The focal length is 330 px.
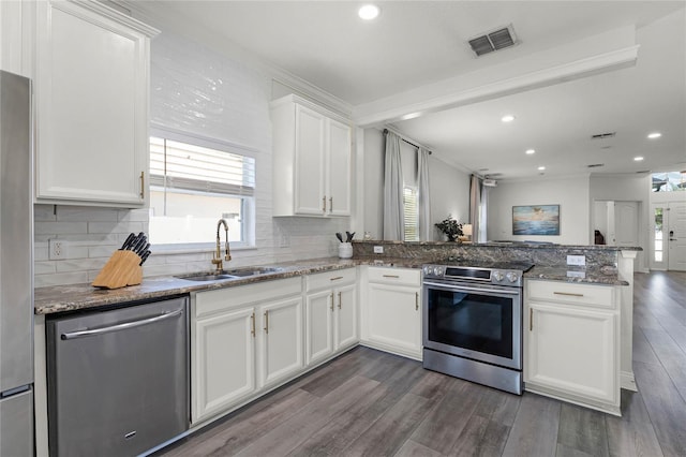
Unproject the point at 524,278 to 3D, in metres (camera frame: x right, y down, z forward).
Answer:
(1.34, 0.37, 2.45)

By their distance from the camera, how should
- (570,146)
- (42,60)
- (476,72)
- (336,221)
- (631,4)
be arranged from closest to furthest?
(42,60) → (631,4) → (476,72) → (336,221) → (570,146)

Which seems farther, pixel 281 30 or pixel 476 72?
pixel 476 72

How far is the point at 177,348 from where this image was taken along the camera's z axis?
1.83 metres

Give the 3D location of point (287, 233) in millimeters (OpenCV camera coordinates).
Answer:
(-562, 49, 3387)

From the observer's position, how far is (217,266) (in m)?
2.62

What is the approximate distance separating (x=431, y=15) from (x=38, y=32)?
235 cm

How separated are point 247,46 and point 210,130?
828mm

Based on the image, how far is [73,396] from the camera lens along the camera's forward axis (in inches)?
57.2

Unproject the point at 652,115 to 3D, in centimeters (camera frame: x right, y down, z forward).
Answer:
(420, -154, 452)

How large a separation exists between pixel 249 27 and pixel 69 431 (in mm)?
2740

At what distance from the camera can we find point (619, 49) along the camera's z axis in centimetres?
251

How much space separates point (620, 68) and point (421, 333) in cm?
267

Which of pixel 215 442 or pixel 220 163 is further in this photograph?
pixel 220 163

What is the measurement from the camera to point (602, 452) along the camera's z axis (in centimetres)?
181

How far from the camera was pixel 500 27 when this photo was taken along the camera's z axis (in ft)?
8.30

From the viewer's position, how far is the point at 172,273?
7.89 ft

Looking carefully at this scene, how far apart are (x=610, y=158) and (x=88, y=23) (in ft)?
29.4

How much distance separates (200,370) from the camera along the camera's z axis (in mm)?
1953

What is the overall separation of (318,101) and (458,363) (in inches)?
117

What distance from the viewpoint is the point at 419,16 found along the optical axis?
244 centimetres

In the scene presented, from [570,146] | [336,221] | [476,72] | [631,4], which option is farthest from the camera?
[570,146]
